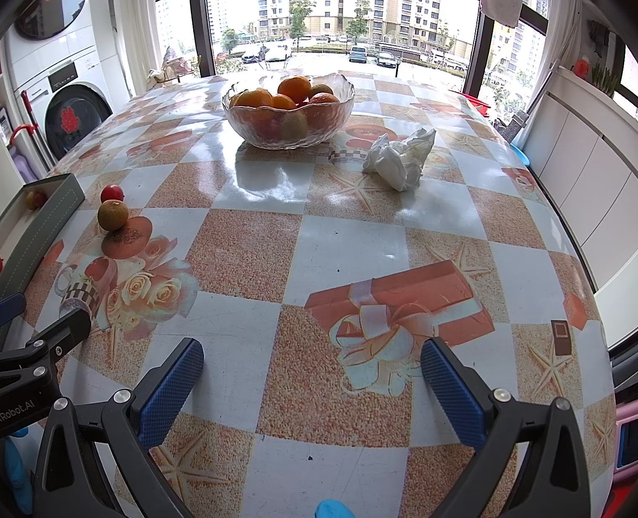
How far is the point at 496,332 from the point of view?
115mm

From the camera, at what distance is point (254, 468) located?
0.078 meters

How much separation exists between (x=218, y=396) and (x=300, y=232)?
10.2 centimetres

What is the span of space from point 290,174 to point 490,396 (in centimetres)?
18.6

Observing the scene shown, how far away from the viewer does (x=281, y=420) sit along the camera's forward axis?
92 millimetres

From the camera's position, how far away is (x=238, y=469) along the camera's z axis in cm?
7.7

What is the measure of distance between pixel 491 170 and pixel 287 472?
0.959ft

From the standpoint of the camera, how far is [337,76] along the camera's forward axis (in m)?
0.220

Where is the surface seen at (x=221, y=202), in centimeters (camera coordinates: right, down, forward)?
(-6.9, -4.0, 17.1)

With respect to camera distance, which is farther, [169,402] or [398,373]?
[398,373]

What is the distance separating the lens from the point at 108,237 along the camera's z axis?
15.3cm

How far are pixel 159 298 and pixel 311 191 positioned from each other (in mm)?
121

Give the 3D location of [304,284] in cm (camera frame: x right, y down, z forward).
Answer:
(-0.7, 1.3, 13.3)

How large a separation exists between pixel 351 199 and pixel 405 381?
0.120m

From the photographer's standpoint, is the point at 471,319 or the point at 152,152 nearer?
the point at 471,319

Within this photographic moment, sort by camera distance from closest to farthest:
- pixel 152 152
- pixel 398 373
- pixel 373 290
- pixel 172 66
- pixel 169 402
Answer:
pixel 169 402 → pixel 398 373 → pixel 373 290 → pixel 152 152 → pixel 172 66

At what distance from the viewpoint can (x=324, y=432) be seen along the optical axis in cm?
8.9

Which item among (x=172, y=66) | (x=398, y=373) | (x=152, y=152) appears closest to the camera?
(x=398, y=373)

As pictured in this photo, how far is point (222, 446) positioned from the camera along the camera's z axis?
8.2 centimetres

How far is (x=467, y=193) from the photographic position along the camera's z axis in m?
0.185

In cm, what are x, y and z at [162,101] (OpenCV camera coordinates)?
(-30.3, -31.5, 36.7)

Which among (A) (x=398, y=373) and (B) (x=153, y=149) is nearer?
(A) (x=398, y=373)

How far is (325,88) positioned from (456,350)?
0.256 m
